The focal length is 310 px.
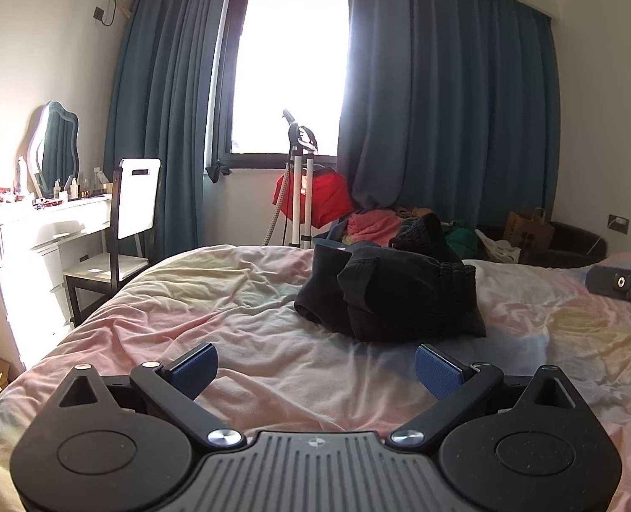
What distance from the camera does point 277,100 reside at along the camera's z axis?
1.799 m

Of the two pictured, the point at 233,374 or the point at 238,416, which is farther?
the point at 233,374

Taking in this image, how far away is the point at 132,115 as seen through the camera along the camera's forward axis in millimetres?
1626

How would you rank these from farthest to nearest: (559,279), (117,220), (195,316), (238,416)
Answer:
(117,220) > (559,279) > (195,316) > (238,416)

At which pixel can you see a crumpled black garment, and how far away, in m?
(394,294), 0.419 m

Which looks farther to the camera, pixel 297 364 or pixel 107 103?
pixel 107 103

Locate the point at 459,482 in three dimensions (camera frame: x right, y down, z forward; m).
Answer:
(0.026, 0.041, 0.041)

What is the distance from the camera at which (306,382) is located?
34.3cm

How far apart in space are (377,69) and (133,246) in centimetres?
182.7

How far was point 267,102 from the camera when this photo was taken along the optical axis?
180.9 cm

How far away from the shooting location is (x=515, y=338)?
46.9cm

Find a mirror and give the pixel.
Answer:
(54, 155)

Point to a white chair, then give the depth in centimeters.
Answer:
(134,214), 126.3 centimeters

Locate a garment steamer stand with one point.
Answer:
[302, 189]

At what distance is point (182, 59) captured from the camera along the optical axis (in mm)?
1550

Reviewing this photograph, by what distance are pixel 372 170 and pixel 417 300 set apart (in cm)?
141.8

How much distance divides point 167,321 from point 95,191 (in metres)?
1.421

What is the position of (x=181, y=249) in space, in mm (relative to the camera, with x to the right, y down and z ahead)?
(-826, -44, 1811)

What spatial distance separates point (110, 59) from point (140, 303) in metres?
2.019

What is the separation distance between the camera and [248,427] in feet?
0.890

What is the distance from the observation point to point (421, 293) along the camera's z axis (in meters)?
0.404
